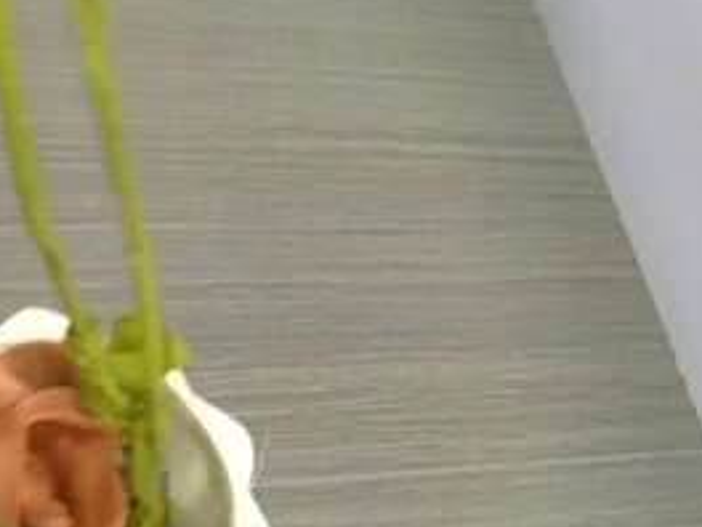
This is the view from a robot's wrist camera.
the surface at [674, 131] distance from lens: 65.4 centimetres
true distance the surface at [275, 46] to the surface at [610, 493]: 27.5 centimetres
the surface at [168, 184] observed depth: 53.2 centimetres
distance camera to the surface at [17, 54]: 53.7 centimetres
